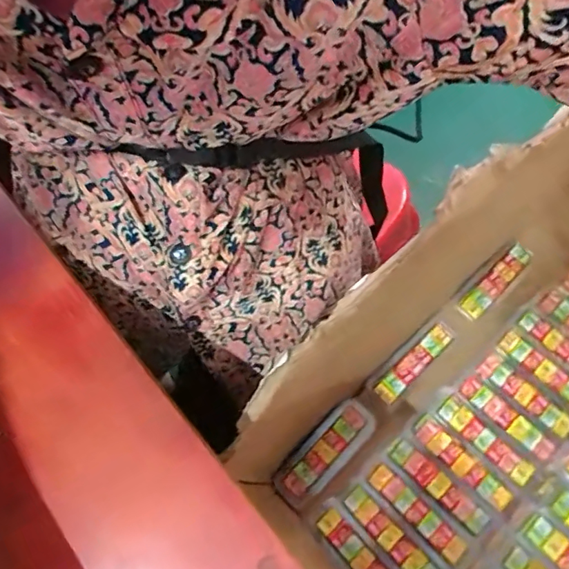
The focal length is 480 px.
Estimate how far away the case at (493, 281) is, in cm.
63.2
